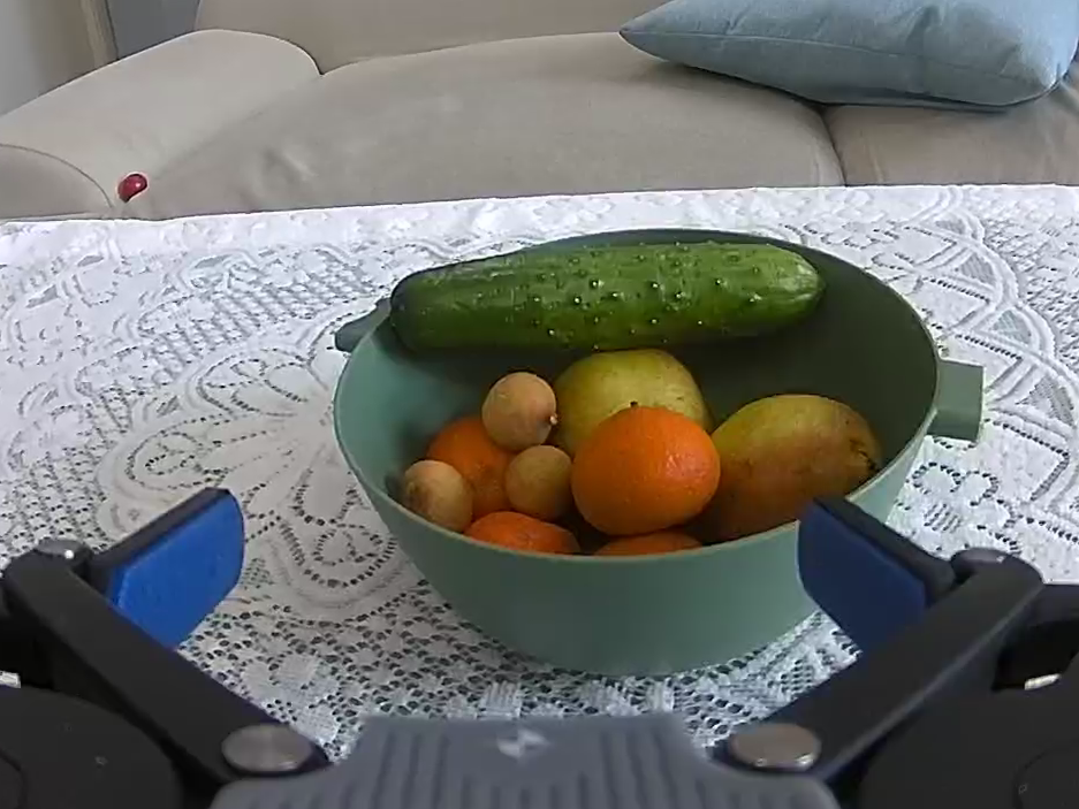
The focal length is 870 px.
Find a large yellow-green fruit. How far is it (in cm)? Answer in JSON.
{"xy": [603, 383], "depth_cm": 29.3}
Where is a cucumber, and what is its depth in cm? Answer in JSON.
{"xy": [674, 290], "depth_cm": 30.1}
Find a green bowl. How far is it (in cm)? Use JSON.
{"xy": [667, 612], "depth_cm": 19.8}
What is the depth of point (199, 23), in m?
1.407
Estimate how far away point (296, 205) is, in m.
0.733
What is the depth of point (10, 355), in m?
0.514
